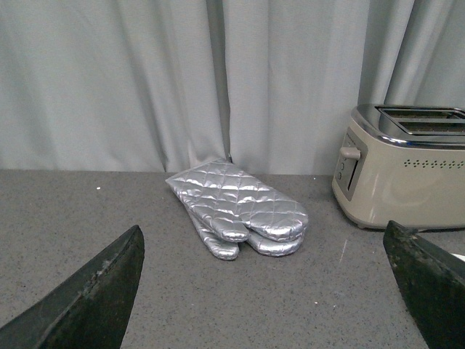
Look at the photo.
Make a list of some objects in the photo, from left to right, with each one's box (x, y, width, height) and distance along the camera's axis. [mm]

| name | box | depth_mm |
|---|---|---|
| white curtain | [0, 0, 465, 174] | 574 |
| silver oven mitt | [166, 159, 142, 83] | 541 |
| silver oven mitt | [187, 211, 117, 49] | 454 |
| beige toaster | [332, 105, 133, 124] | 438 |

